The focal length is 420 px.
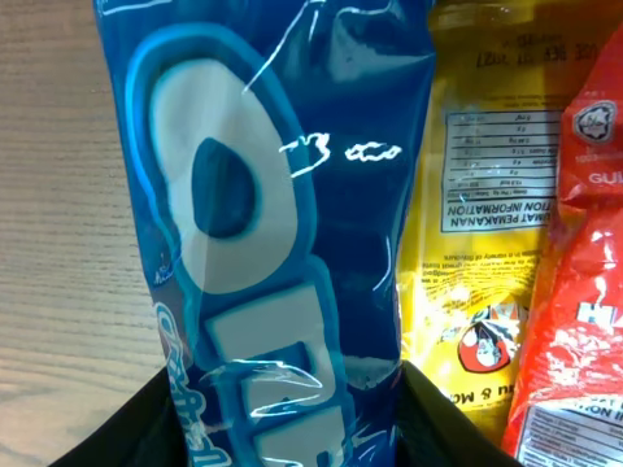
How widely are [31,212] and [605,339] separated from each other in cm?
20.5

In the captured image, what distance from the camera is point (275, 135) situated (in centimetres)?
6.3

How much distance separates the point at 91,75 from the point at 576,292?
0.165m

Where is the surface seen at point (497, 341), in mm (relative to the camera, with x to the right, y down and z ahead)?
(55, 32, 128)

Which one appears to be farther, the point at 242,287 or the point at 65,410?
the point at 65,410

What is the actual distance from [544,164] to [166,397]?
0.101 m

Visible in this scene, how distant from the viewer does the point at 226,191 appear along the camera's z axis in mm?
64

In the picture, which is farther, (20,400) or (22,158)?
(20,400)

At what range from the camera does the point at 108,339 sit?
0.643 ft

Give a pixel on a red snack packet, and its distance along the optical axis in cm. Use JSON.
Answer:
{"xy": [619, 260], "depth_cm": 10.0}

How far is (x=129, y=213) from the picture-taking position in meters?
0.167

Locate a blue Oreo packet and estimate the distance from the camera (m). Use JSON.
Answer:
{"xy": [271, 222], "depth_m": 0.065}

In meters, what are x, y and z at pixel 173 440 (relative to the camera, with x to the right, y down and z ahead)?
(-0.025, 0.038, 0.076)

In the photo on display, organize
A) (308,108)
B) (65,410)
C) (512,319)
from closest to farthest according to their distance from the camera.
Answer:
(308,108) < (512,319) < (65,410)

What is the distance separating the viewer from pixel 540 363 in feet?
0.394

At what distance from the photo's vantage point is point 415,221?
0.114 m

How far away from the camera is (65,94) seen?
5.90 inches

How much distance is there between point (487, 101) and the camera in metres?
0.105

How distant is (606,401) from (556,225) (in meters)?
0.053

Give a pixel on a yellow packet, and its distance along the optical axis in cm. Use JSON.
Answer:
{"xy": [491, 234], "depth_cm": 11.3}
